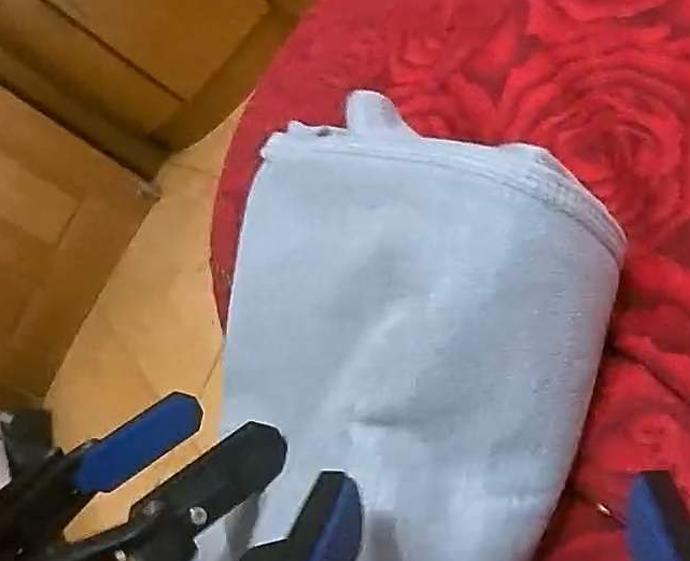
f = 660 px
(1) How much more remote from the camera is pixel (x=151, y=510) than the pants near (x=420, y=411)? Tell me briefly.
Solution: The depth gap between the pants near (x=420, y=411) and the farther pixel (x=151, y=510) is 0.03m.
(2) What's the camera's distance to pixel (x=26, y=232)? Tell me briefly.
Solution: The distance between the lens and pixel (x=26, y=232) is 1.82m.
(3) How far does the pants near (x=420, y=411) sit from pixel (x=110, y=316)? Tell me briefly.
Solution: The direct distance between pixel (x=110, y=316) and the pants near (x=420, y=411) works out to 1.84m.
